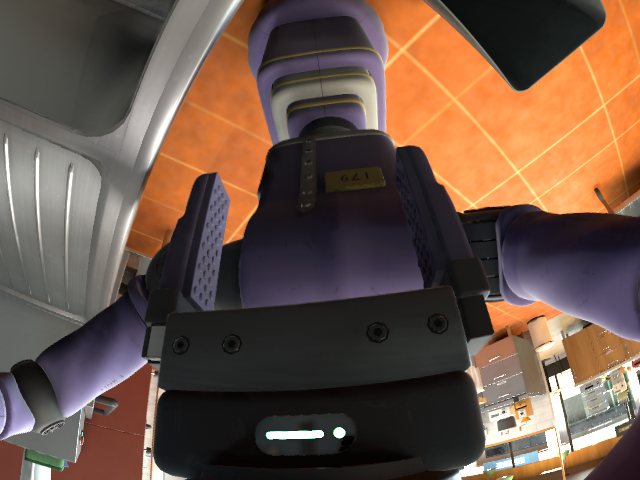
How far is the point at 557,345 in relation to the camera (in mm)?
4588

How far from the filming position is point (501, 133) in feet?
4.206

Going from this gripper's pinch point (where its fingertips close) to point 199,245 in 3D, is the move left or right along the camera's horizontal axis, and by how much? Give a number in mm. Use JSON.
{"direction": "left", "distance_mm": 34}

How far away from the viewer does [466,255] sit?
0.279 feet

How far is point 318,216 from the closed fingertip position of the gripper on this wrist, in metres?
0.167

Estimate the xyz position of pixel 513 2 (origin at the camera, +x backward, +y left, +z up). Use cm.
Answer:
(-54.5, -46.0, 56.5)

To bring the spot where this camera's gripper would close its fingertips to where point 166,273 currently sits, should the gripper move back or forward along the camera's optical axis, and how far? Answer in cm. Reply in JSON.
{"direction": "back", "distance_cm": 3.3}

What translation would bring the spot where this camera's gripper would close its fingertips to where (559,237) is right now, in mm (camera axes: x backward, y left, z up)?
(-55, -167, -25)

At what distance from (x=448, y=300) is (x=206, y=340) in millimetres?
55

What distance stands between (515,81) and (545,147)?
111.7cm

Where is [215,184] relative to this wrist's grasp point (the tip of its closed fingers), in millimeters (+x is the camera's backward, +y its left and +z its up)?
(7, 35, -5)

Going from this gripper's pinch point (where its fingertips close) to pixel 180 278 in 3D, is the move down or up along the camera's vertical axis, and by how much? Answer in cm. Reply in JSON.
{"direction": "down", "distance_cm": 3.8}

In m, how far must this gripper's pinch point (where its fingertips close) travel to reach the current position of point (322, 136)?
0.362

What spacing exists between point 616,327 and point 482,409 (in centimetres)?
378.4

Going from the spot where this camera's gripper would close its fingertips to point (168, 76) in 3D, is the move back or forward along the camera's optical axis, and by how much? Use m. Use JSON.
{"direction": "forward", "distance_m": 0.077}

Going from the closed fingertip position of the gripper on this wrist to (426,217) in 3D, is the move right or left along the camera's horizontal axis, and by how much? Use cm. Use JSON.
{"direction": "right", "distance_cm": 3.7}

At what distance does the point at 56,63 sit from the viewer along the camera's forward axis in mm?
235

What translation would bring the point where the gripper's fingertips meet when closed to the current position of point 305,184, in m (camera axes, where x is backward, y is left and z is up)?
(-0.235, 0.011, 0.035)

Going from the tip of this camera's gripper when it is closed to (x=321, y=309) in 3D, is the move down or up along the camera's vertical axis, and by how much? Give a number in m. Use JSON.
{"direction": "down", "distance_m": 0.041}

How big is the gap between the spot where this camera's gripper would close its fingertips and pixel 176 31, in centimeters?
15.6
